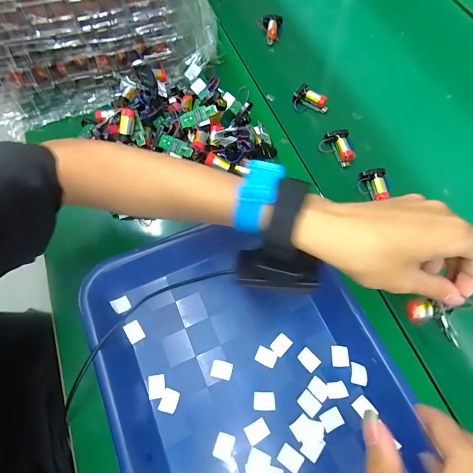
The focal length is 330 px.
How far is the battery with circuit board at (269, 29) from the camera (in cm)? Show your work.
Endpoints: (270, 14), (270, 46)
Real size ≈ 5.3 cm
Apparent size = 46 - 14 = 32 px
Distance from the camera = focal length * real size / apparent size = 330 * 5.3 / 32 = 54.7 cm
